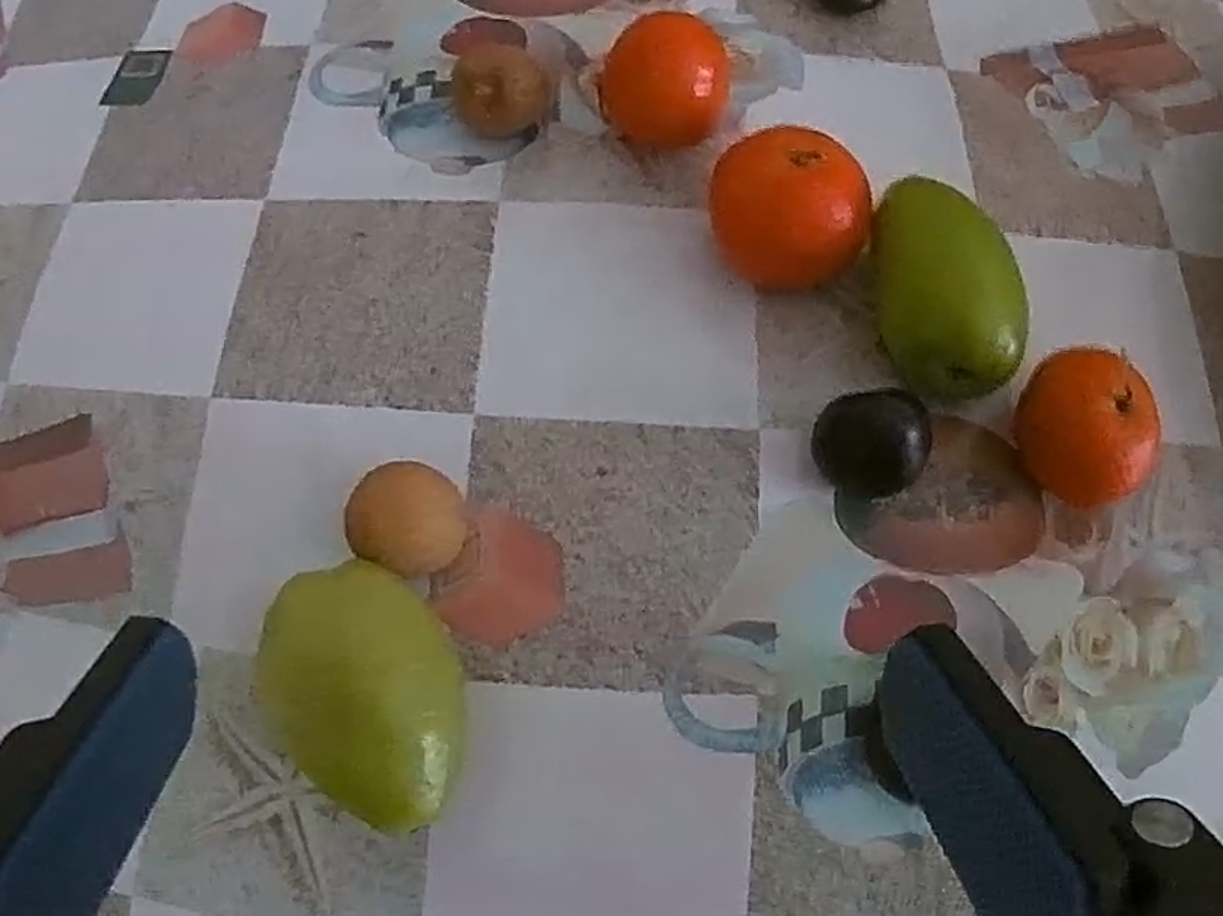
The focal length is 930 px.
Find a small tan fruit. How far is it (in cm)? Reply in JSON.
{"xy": [409, 525], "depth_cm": 18.6}
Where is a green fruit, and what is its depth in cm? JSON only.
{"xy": [360, 682], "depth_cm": 15.9}
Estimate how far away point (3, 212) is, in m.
0.258
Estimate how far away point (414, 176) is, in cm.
25.0
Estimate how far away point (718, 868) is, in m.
0.167
